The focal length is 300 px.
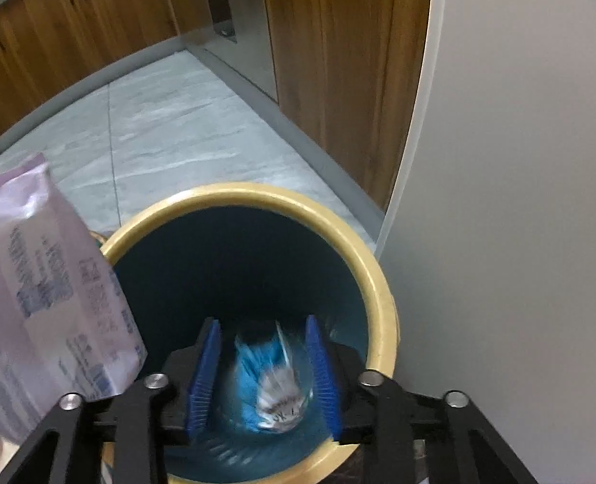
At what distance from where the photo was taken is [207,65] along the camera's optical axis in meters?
1.01

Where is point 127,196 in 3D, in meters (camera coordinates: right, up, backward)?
(-0.415, 0.117, -0.631)

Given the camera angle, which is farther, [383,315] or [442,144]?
[383,315]

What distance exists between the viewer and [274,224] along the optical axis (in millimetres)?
261

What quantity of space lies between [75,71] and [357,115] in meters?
1.45

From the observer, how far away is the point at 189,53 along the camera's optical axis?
117.5cm

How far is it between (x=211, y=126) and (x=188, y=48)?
776 millimetres

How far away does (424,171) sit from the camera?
0.18m

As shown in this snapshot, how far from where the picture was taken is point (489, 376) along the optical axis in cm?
18.1

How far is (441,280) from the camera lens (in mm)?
204

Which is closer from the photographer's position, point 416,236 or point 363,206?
point 416,236

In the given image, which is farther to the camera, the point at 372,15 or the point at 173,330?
the point at 173,330

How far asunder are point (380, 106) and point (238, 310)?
313 mm

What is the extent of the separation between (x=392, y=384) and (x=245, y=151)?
2.241ft

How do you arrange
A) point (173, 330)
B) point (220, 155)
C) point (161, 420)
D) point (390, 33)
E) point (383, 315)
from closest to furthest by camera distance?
point (161, 420) < point (383, 315) < point (390, 33) < point (173, 330) < point (220, 155)

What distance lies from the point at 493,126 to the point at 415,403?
0.12 meters

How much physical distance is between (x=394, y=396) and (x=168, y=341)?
1.035 ft

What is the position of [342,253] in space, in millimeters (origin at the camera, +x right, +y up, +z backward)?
(34, -9, -225)

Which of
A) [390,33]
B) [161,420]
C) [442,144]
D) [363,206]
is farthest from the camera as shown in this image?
[363,206]

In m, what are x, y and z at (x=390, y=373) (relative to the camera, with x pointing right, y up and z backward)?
(0.059, -0.080, -0.163)

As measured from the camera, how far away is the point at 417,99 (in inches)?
6.04

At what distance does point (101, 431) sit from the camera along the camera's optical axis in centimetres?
5.5

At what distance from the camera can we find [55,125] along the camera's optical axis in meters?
0.95
